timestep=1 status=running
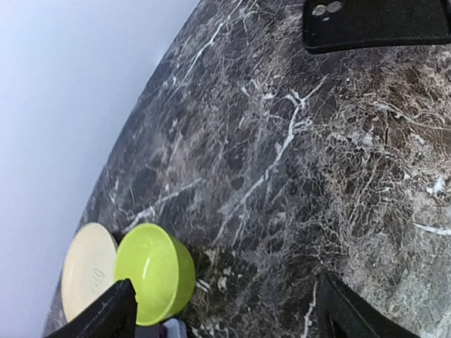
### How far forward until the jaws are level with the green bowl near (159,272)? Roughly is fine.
14 centimeters.

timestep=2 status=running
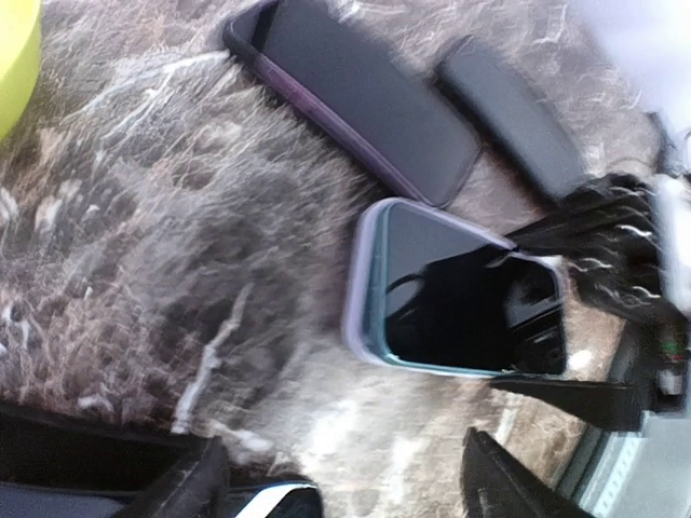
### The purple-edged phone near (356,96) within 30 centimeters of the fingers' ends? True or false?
True.

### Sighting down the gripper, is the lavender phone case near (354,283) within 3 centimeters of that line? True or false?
True.

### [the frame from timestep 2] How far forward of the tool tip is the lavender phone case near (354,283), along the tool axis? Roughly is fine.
7 centimeters.

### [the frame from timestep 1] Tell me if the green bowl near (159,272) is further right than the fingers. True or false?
False.

